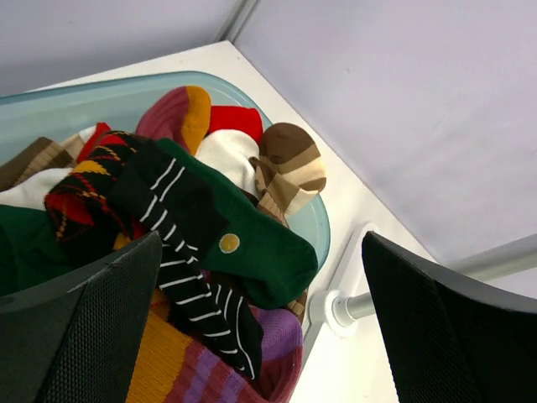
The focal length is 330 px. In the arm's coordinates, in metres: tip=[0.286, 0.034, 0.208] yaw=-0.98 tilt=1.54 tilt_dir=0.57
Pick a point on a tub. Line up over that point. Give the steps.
Tub: pixel (84, 99)
Going straight down, the gripper lands at: (204, 289)
Error right in the picture ≈ -0.104 m
Error up in the picture ≈ 0.148 m
Picture right, in the arm's axes = (cos(yaw), sin(yaw)) = (cos(-0.98), sin(-0.98)) = (0.557, -0.830)
Picture up, in the arm's axes = (-sin(yaw), cos(yaw)) = (0.830, 0.557)
Move = error right × picture right + error up × picture up = -0.104 × (0.557, -0.830) + 0.148 × (0.830, 0.557) = (0.065, 0.169) m
Goal = tip + move = (0.286, 0.034) + (0.065, 0.169) = (0.351, 0.203) m
Distance to move = √(0.065² + 0.169²) = 0.181 m
Lined up before the move (within 0.02 m)? 0.181 ≥ 0.02, so no
